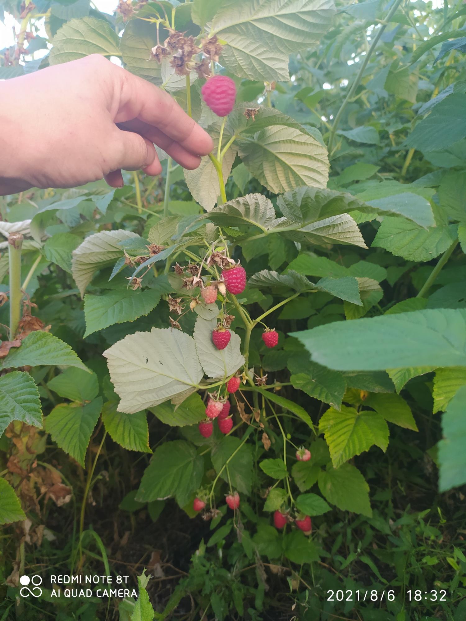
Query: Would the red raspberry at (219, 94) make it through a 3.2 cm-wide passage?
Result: yep
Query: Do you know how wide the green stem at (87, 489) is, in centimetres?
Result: I'd put it at 0.3 cm.
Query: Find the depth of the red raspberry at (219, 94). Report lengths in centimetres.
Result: The red raspberry at (219, 94) sits about 31.1 cm away.
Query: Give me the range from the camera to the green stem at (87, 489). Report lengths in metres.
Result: Close to 0.429 m.
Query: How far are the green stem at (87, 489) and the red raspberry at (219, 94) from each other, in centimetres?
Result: Roughly 34.4 cm.
